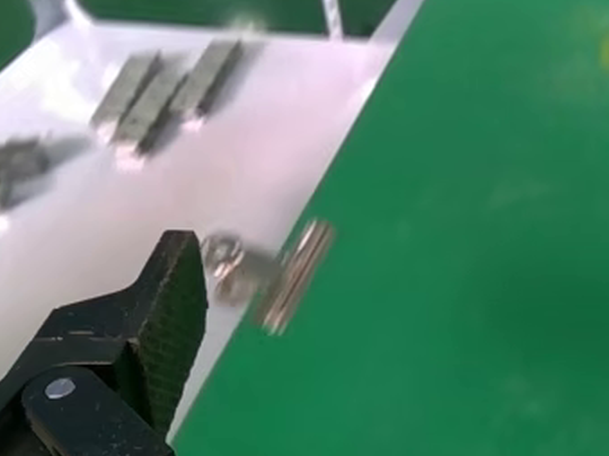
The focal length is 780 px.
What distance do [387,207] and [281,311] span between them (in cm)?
9.1

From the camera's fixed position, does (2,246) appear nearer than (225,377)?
No

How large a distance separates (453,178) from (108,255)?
0.301 meters

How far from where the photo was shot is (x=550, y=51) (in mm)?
531

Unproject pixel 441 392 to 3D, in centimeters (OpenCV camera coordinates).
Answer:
(6.4, 7.6, 35.8)

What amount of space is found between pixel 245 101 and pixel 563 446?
50.1 cm

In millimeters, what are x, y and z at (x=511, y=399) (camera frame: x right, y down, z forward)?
(94, 78, 349)

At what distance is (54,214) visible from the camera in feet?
2.222

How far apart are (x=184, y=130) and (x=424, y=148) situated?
0.316 metres

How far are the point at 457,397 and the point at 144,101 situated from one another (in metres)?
0.496

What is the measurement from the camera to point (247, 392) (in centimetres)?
37.7

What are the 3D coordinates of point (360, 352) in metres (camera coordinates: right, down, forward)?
(0.028, 0.060, 0.381)

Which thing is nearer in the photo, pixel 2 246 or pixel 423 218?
pixel 423 218

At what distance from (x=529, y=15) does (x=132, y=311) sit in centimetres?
51.1

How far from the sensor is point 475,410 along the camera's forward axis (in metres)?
0.348

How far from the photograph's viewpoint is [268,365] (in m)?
0.386

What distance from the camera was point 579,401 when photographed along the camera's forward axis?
0.343 metres

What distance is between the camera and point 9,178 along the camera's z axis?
2.338 ft

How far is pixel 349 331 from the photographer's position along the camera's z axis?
39.1 cm

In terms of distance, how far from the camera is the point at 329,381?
1.224 ft
